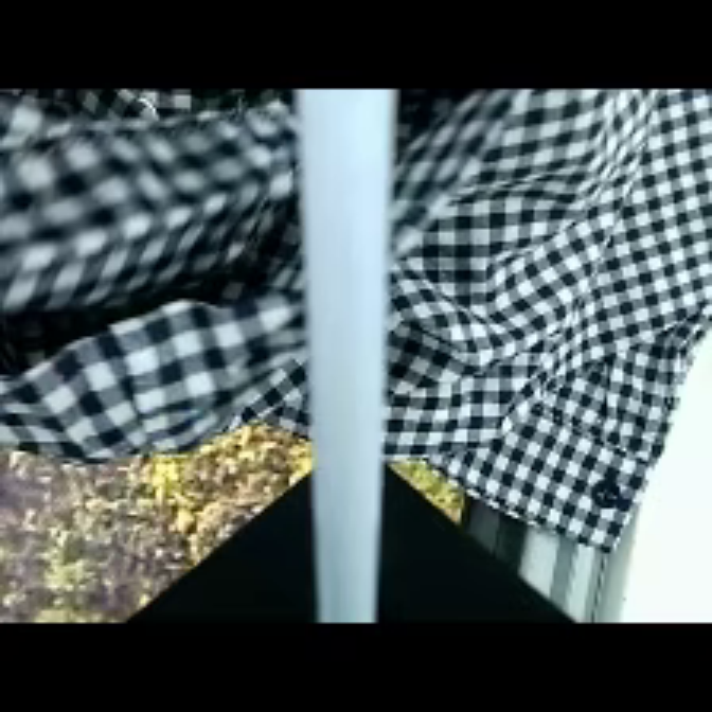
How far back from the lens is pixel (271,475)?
27.4 cm
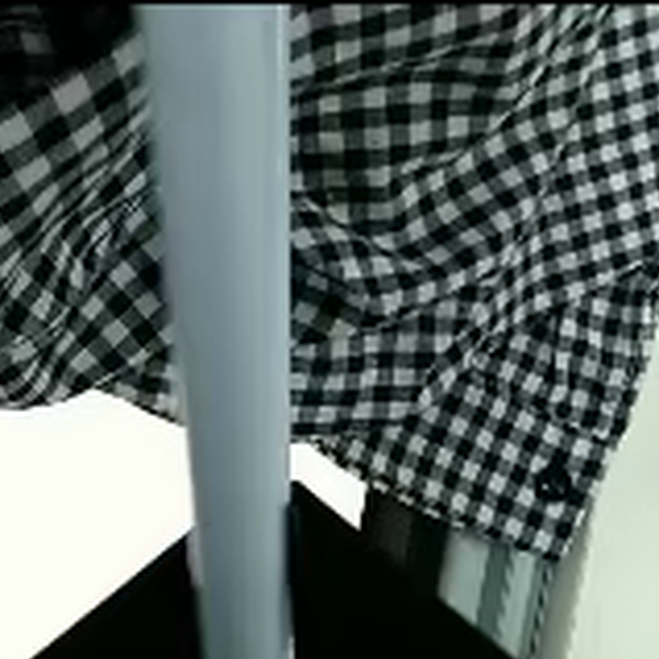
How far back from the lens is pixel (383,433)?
28.4 cm
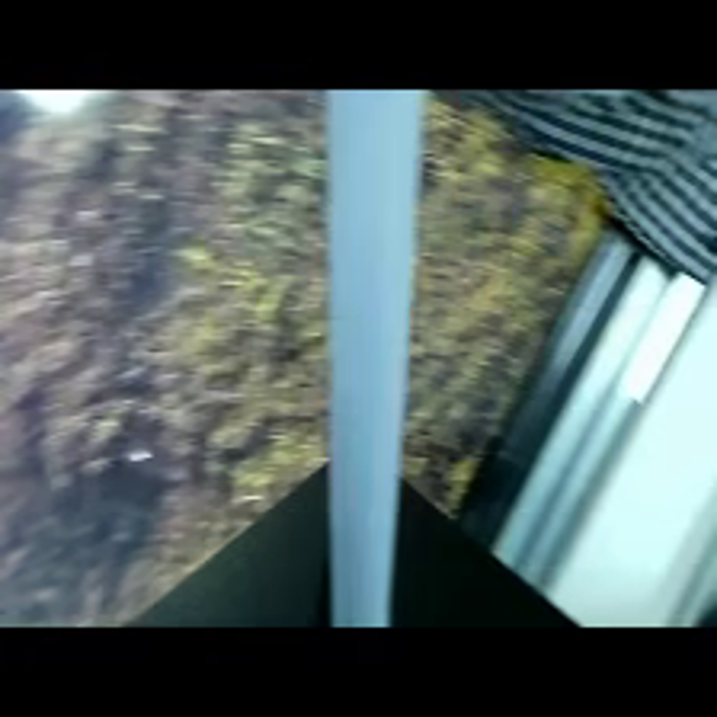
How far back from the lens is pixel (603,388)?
42.4 cm
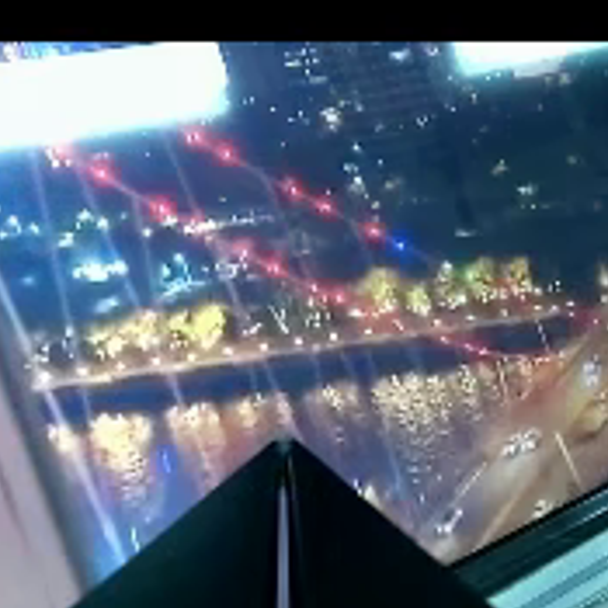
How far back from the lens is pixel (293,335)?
43.1 cm
